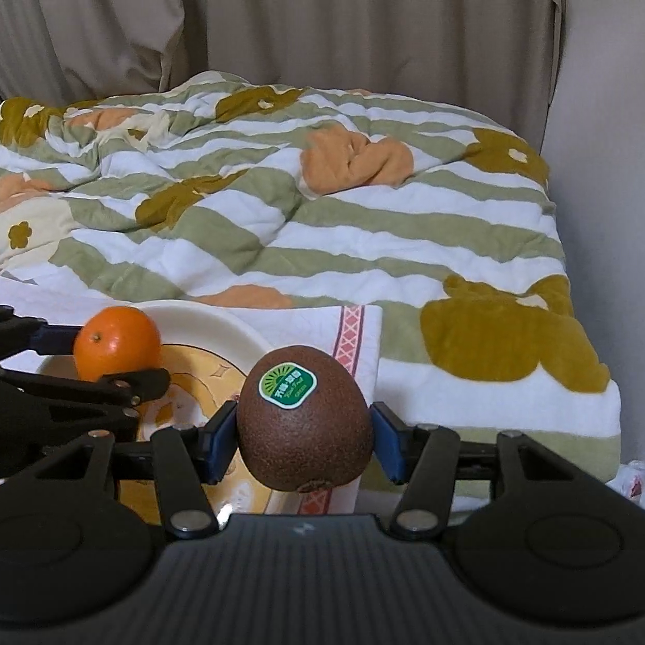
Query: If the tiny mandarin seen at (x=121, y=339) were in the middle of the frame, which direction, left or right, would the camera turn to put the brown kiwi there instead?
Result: Right
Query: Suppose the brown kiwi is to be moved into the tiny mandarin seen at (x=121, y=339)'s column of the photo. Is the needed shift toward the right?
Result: No
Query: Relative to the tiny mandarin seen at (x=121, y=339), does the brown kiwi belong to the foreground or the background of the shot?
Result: The foreground
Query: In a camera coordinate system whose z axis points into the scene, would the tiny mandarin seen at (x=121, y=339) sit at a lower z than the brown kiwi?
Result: No
